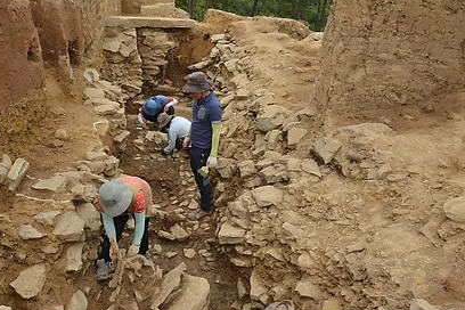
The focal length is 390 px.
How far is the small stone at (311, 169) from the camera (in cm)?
429.3
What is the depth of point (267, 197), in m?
4.244
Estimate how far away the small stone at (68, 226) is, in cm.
366.4
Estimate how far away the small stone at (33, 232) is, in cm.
351.6
